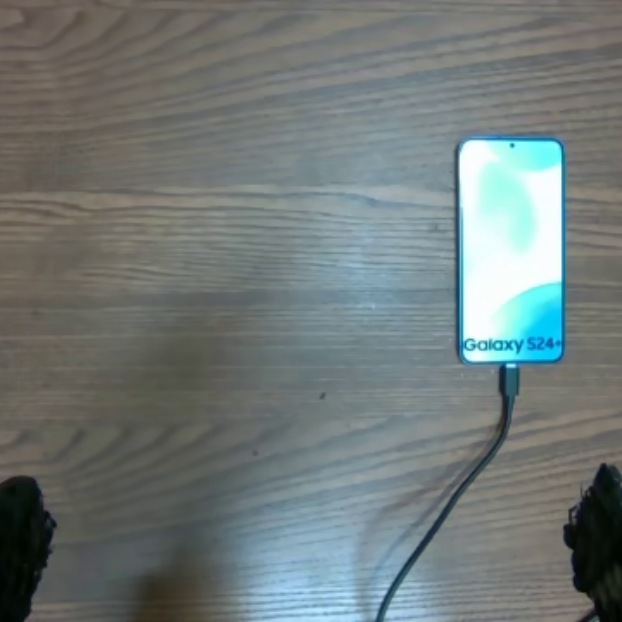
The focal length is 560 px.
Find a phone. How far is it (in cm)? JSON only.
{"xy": [510, 165], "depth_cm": 39.1}
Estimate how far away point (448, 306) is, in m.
0.400
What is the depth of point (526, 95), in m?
0.399
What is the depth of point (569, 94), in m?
0.401
